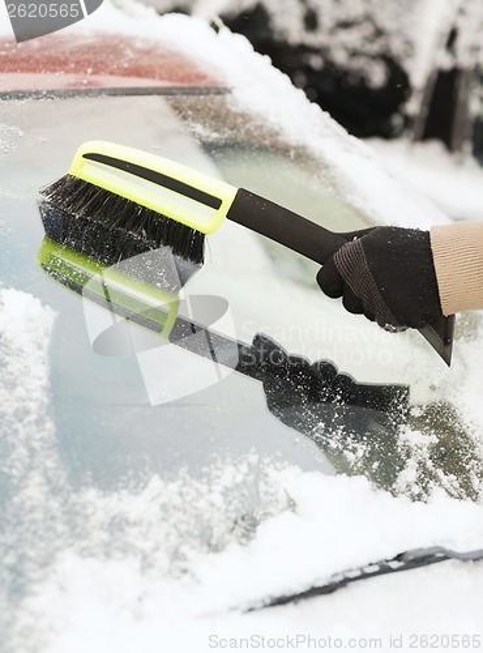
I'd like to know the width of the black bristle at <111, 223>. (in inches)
~2.1 in.
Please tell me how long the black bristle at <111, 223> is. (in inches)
~5.3 in.
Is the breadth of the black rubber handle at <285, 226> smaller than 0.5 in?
No.
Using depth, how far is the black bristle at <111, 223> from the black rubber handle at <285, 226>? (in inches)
~5.8 in.
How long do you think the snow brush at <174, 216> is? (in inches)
~13.4 in.
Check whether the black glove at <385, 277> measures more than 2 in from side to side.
Yes.
